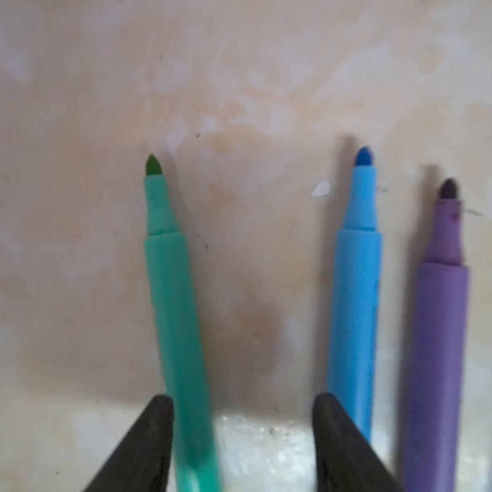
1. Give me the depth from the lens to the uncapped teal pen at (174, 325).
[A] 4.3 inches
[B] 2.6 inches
[A]
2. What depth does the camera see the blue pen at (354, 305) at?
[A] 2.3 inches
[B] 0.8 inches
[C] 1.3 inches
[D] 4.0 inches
[D]
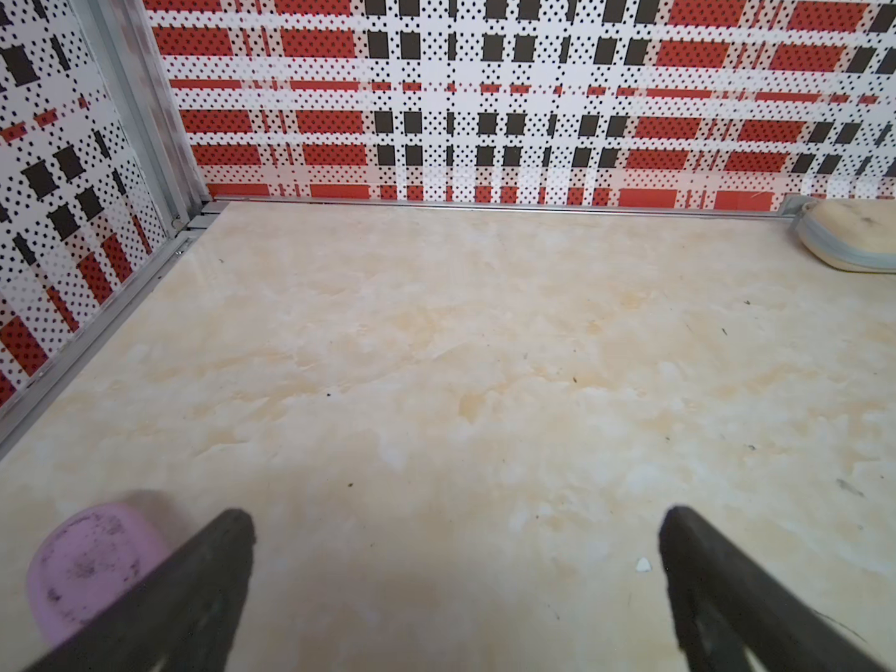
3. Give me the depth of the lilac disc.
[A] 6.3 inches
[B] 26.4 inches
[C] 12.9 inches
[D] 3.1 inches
[A]
